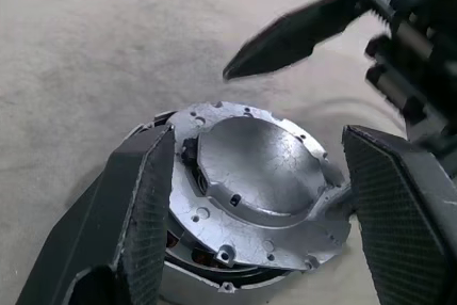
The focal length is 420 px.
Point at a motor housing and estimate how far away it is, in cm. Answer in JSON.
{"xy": [200, 271], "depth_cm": 14.0}
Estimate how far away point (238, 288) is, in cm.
14.0
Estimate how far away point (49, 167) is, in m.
0.19
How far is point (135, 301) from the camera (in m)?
0.07
